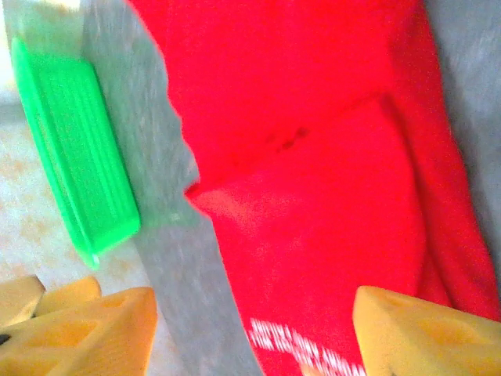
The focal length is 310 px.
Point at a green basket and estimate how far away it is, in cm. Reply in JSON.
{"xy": [59, 90], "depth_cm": 45.2}
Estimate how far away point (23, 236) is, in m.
0.622
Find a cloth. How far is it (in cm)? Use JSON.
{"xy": [272, 74], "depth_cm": 18.4}
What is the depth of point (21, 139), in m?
0.668
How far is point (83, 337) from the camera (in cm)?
7.1
